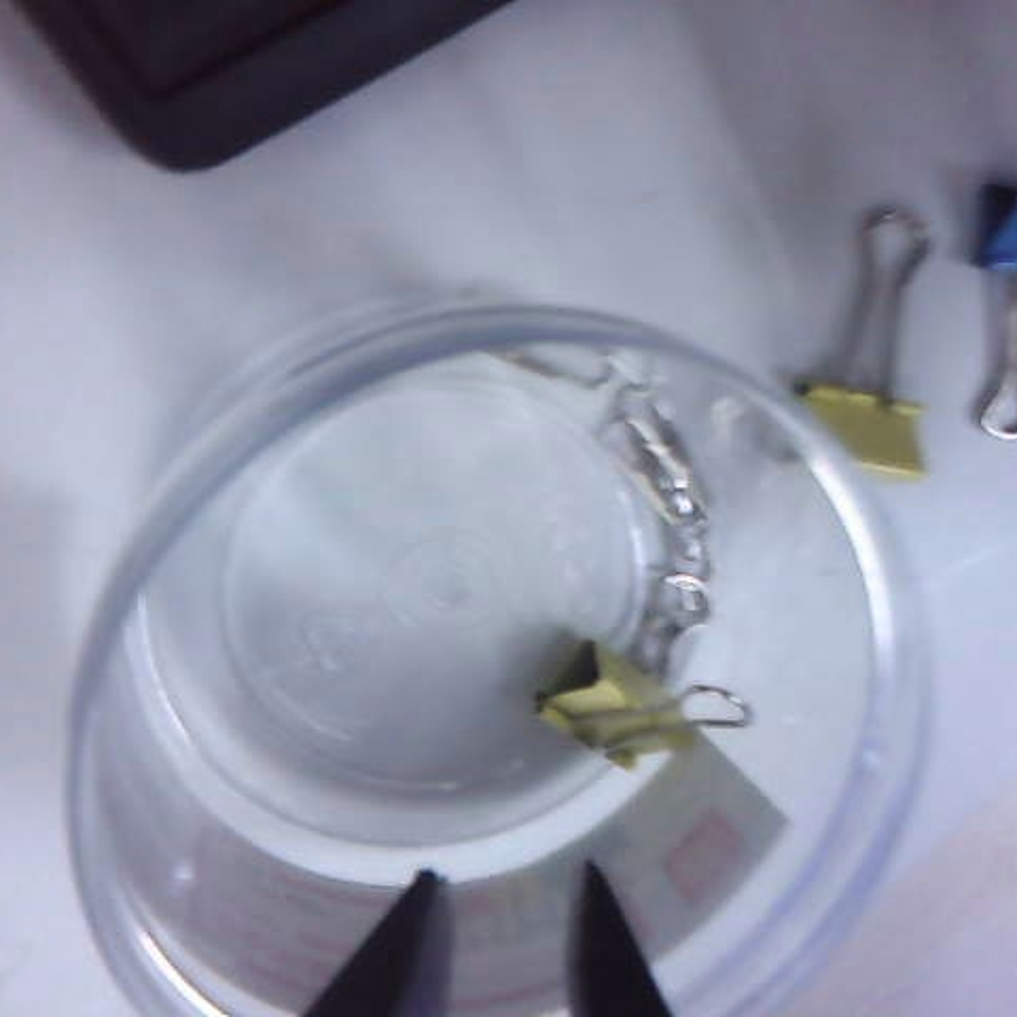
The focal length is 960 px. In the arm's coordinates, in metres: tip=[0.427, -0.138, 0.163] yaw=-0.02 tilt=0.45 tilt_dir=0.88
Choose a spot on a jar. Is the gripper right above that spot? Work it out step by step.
Jar: pixel (488, 679)
Where the gripper would land: (429, 655)
Error right in the picture ≈ 0.011 m
Error up in the picture ≈ -0.006 m
Picture right, in the arm's axes = (cos(yaw), sin(yaw)) = (cos(-0.02), sin(-0.02)) = (1.000, -0.020)
Picture up, in the arm's axes = (-sin(yaw), cos(yaw)) = (0.020, 1.000)
Move = error right × picture right + error up × picture up = 0.011 × (1.000, -0.020) + (-0.006) × (0.020, 1.000) = (0.011, -0.006) m
Goal = tip + move = (0.427, -0.138) + (0.011, -0.006) = (0.438, -0.144) m
Length of the move = √(0.011² + (-0.006)²) = 0.013 m
Lined up (within 0.02 m)? 0.013 < 0.02, so yes
